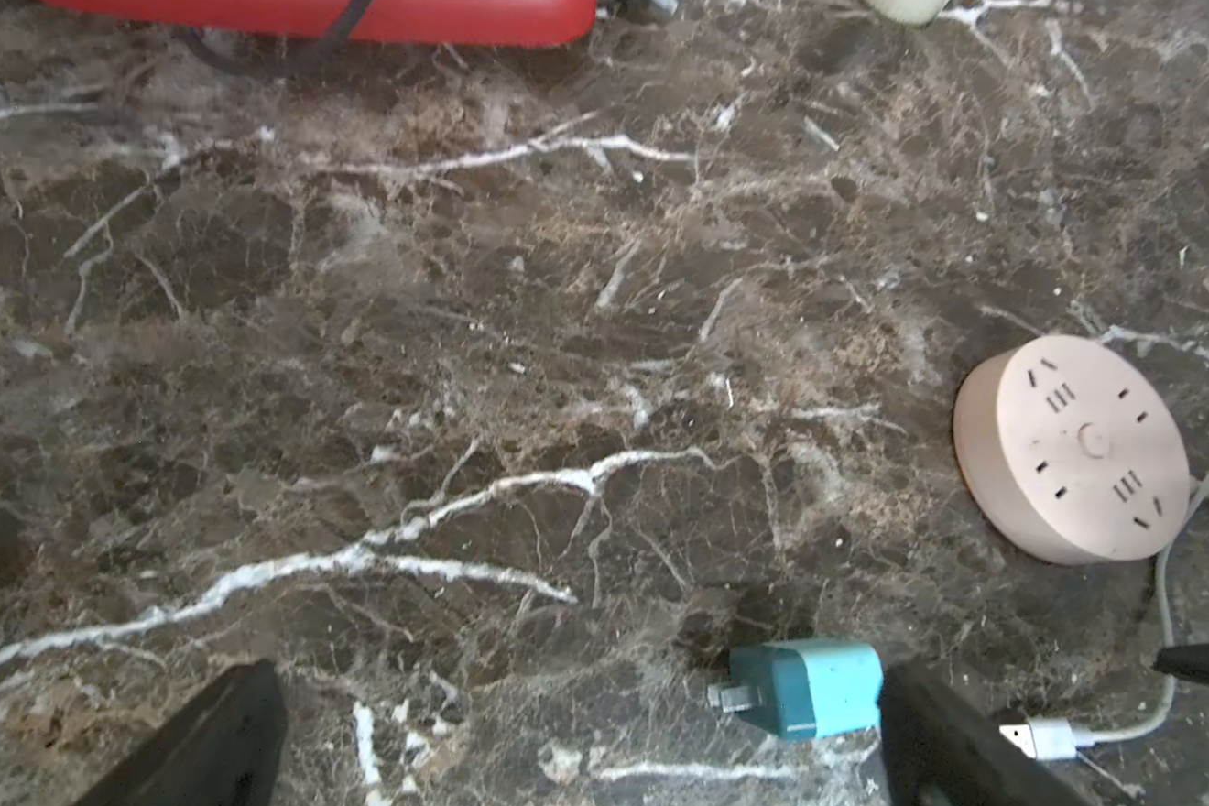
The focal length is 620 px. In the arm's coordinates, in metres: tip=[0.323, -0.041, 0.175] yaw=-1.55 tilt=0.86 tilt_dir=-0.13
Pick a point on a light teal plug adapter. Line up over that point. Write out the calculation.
Light teal plug adapter: at (804, 686)
Going straight down, the gripper lands at: (507, 641)
Gap right in the image ≈ 0.106 m
Gap up in the image ≈ -0.014 m
Image right, in the arm's axes = (cos(yaw), sin(yaw)) = (cos(-1.55), sin(-1.55)) = (0.021, -1.000)
Image up, in the arm's axes = (-sin(yaw), cos(yaw)) = (1.000, 0.021)
Move = gap right × image right + gap up × image up = 0.106 × (0.021, -1.000) + (-0.014) × (1.000, 0.021) = (-0.012, -0.106) m
Target = tip + move = (0.323, -0.041) + (-0.012, -0.106) = (0.311, -0.147) m
Length of the move = √((-0.012)² + (-0.106)²) = 0.107 m
Lined up before the move (within 0.02 m)? 0.107 ≥ 0.02, so no
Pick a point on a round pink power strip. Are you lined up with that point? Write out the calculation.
Round pink power strip: at (1067, 434)
Going straight down, the gripper lands at: (507, 641)
Gap right in the image ≈ 0.258 m
Gap up in the image ≈ 0.081 m
Image right, in the arm's axes = (cos(yaw), sin(yaw)) = (cos(-1.55), sin(-1.55)) = (0.021, -1.000)
Image up, in the arm's axes = (-sin(yaw), cos(yaw)) = (1.000, 0.021)
Move = gap right × image right + gap up × image up = 0.258 × (0.021, -1.000) + 0.081 × (1.000, 0.021) = (0.086, -0.256) m
Target = tip + move = (0.323, -0.041) + (0.086, -0.256) = (0.409, -0.297) m
Length of the move = √(0.086² + (-0.256)²) = 0.270 m
Lined up (within 0.02 m)? 0.270 ≥ 0.02, so no
